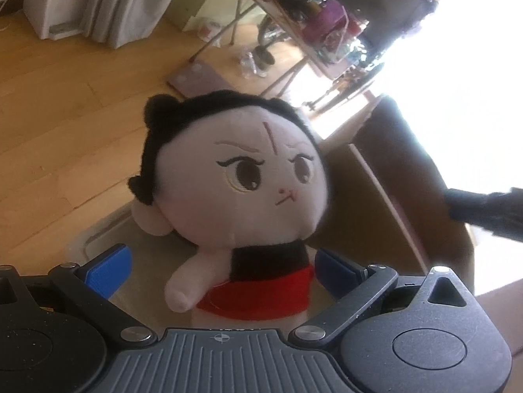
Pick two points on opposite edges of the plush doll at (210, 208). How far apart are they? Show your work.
True span ≈ 13.5 cm
Endpoints: (131, 204), (322, 215)
Span in the image = √((322 − 131)² + (215 − 204)²) = 191 px
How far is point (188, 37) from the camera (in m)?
1.135
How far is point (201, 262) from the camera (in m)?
0.189
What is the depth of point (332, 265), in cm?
11.0
